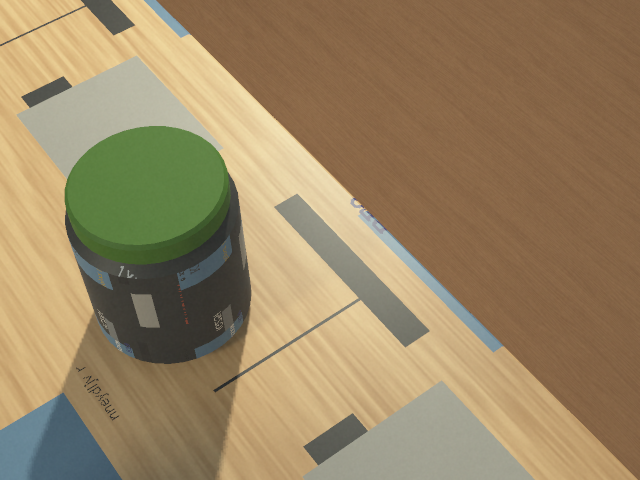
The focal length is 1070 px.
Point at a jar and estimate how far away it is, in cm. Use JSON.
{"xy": [159, 243], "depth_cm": 50.9}
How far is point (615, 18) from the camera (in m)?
2.098
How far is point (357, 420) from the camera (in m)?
0.566
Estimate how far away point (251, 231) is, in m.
0.647
